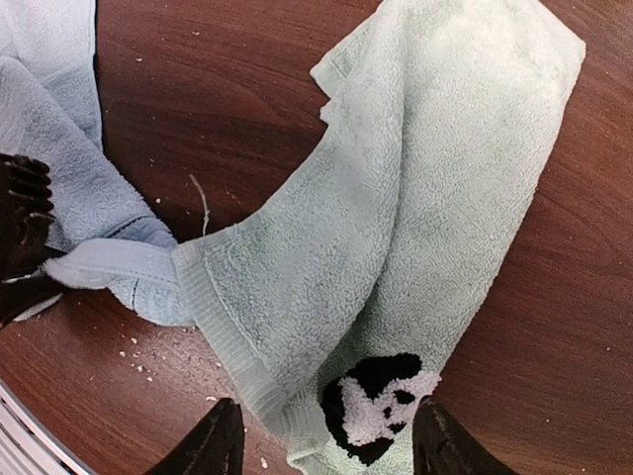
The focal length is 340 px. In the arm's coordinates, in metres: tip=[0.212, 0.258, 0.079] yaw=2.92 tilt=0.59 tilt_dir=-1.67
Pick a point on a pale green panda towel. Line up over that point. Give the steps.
Pale green panda towel: pixel (334, 302)
Spot straight below the gripper: (336, 372)
Offset right in the image ~ 0.001 m
Offset up in the image ~ 0.034 m
Image right, in the arm's axes = (cos(yaw), sin(yaw)) = (cos(2.92), sin(2.92)) = (-0.976, 0.220)
Image up, in the arm's axes = (-sin(yaw), cos(yaw)) = (-0.220, -0.976)
Move = offset right * image right + offset up * image up = 0.001 * (-0.976, 0.220) + 0.034 * (-0.220, -0.976) = (-0.008, -0.033) m
New position = tip + move = (0.212, 0.258) + (-0.008, -0.033) = (0.204, 0.225) m
Length of the move = sqrt((-0.008)**2 + (-0.033)**2) = 0.034 m
Lined up to begin with (within 0.02 m)? 0.034 >= 0.02, so no
